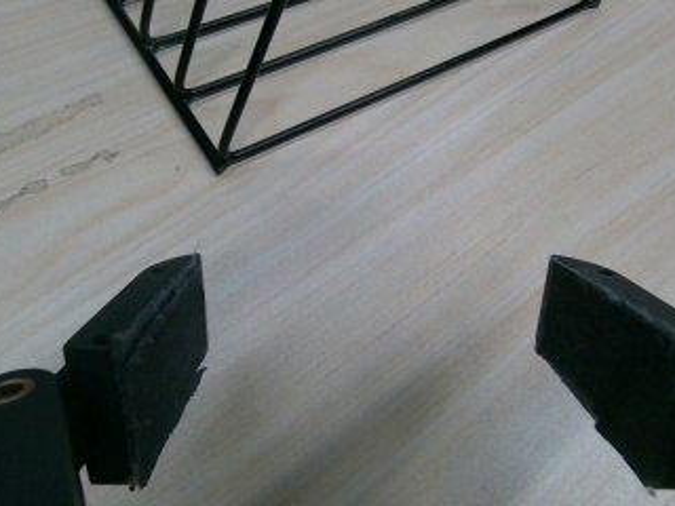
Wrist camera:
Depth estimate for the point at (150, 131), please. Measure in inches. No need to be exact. 6 in
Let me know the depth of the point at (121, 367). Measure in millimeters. 64 mm
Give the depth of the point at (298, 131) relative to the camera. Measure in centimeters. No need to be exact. 17 cm
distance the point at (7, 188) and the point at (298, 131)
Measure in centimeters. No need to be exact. 10 cm
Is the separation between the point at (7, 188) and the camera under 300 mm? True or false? True
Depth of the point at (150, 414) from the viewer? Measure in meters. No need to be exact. 0.07 m
